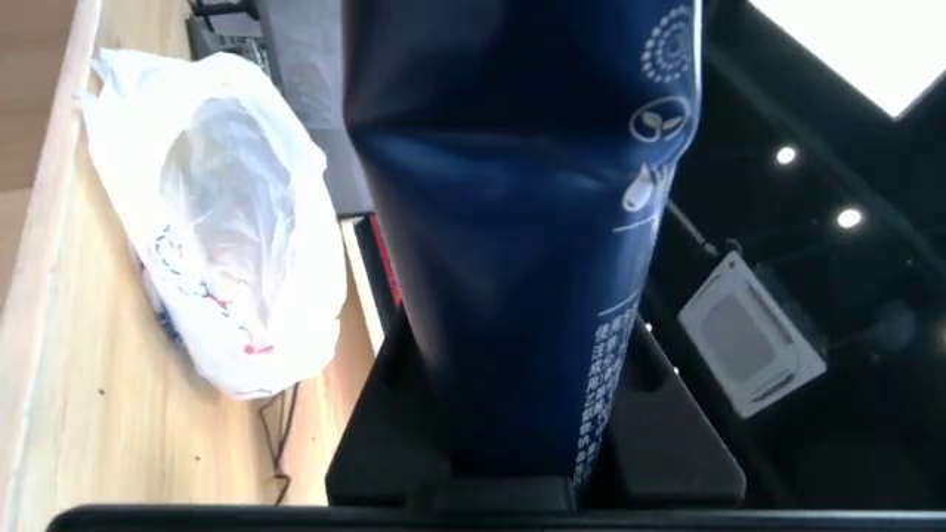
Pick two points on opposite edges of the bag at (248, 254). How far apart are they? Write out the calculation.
True span ≈ 31.2 cm
Edges: (166, 58), (300, 379)
Apparent span = √((300 − 166)² + (379 − 58)²) = 348 px
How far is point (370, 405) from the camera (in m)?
0.078
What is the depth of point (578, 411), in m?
0.064
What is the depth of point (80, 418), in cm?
25.3
